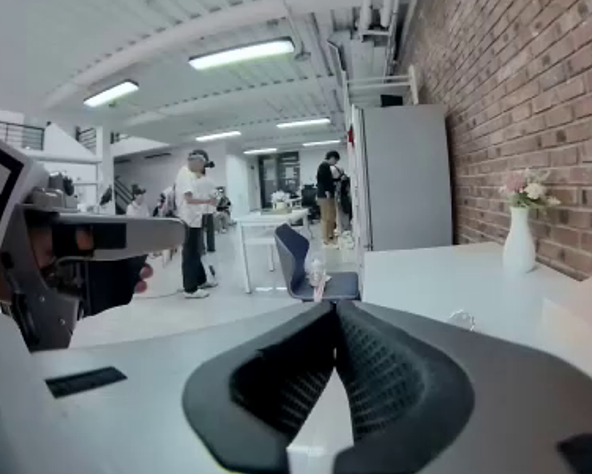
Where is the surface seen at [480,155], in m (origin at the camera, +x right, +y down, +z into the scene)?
(0.897, -0.362, 0.904)

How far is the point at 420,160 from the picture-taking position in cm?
121.6

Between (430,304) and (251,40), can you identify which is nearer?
(430,304)

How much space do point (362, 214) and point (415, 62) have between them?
5.275 ft

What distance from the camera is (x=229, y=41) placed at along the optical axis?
239.6 cm

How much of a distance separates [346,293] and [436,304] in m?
0.92

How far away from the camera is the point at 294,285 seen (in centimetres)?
151.9

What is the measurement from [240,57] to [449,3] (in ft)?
7.38

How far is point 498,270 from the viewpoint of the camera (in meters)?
0.63

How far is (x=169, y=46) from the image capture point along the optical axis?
2.20 m

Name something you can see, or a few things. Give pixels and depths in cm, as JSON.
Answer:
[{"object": "clip", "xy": [463, 319], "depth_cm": 38.8}]

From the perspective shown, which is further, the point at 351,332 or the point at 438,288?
the point at 438,288

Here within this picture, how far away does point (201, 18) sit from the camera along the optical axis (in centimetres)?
189.3

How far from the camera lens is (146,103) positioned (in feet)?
13.07

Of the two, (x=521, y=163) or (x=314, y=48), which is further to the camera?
(x=314, y=48)

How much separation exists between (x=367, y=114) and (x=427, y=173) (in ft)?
1.65

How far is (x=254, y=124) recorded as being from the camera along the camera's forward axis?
12.624ft

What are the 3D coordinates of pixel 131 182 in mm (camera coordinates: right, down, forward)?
(-3424, -963, 4494)
